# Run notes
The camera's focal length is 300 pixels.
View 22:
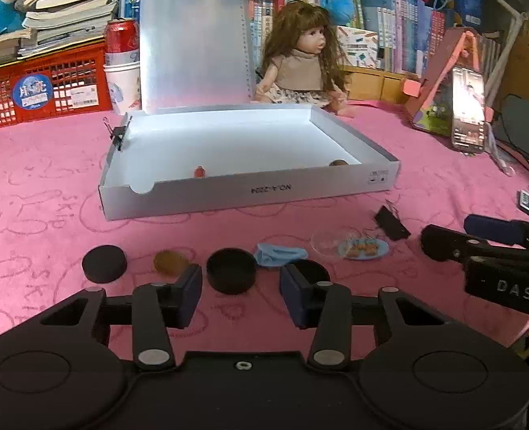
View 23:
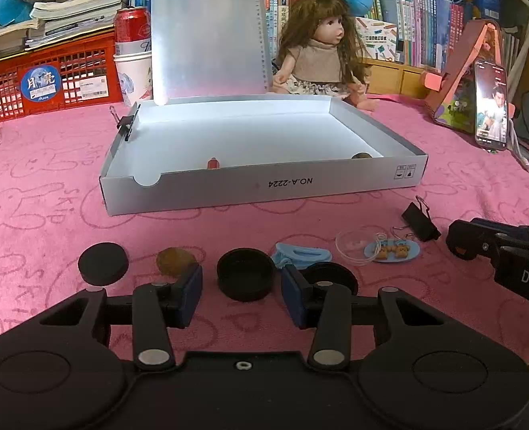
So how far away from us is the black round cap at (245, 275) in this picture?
17.2 centimetres
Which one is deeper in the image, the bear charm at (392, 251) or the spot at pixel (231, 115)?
the spot at pixel (231, 115)
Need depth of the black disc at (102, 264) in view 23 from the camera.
16.6 centimetres
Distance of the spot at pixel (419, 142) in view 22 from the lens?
48.7 centimetres
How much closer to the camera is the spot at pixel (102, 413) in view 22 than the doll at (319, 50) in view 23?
45.4 centimetres
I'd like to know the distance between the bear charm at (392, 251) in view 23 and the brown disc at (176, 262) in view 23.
14.1 centimetres
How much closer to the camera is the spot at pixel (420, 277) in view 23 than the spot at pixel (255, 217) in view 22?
7.3 centimetres
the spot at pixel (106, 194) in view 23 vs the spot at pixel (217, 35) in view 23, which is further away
the spot at pixel (217, 35) in view 23
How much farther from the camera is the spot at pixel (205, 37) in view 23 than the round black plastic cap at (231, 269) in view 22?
27.3 centimetres
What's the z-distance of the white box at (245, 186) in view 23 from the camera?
22.9 centimetres
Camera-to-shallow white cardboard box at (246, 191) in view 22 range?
25.8 centimetres
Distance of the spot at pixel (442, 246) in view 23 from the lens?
21.2 centimetres
